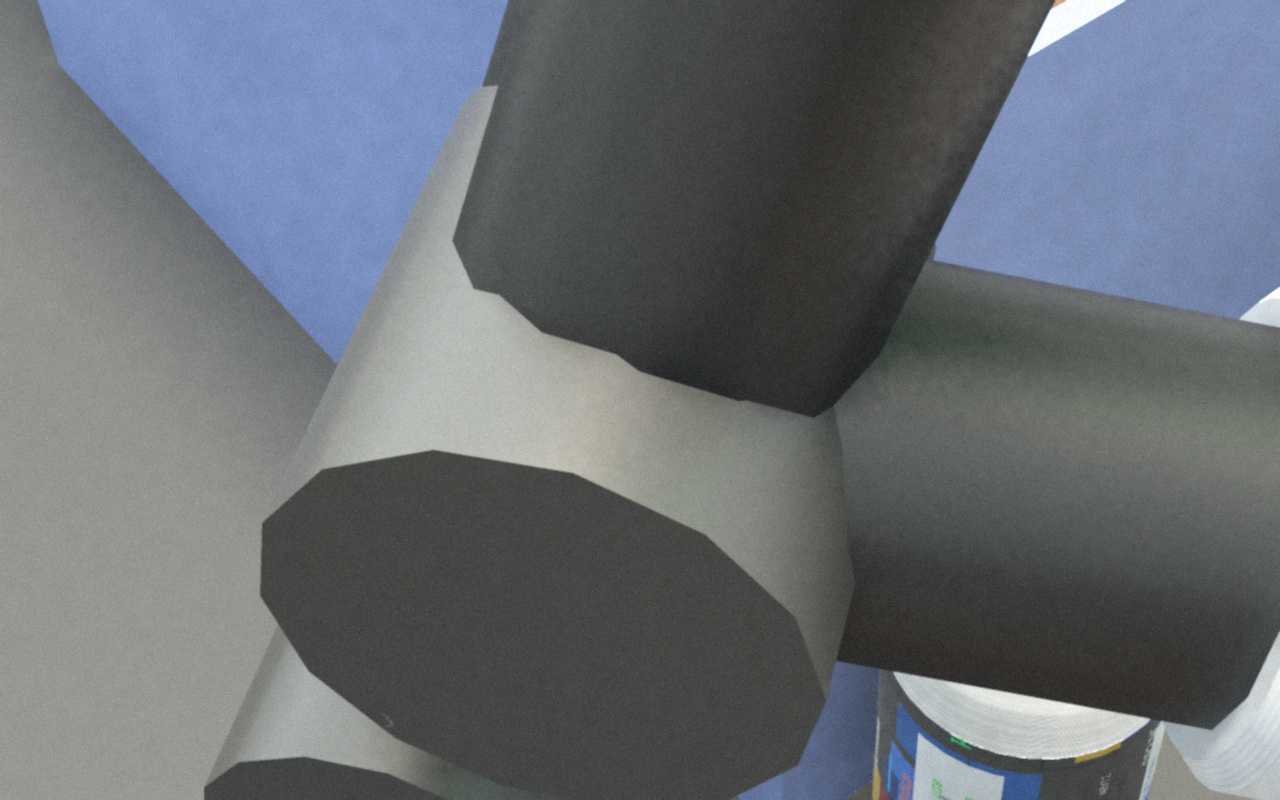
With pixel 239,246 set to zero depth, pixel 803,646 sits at -46.8 centimeters.
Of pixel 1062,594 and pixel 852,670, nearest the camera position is pixel 1062,594.
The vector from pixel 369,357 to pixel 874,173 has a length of 5.6 centimeters.
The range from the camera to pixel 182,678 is 56.8 centimeters.
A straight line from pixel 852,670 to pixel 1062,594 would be 28.0 centimeters long.
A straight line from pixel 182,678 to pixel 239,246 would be 15.9 centimeters long.
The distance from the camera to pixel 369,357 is 21.0 centimeters.
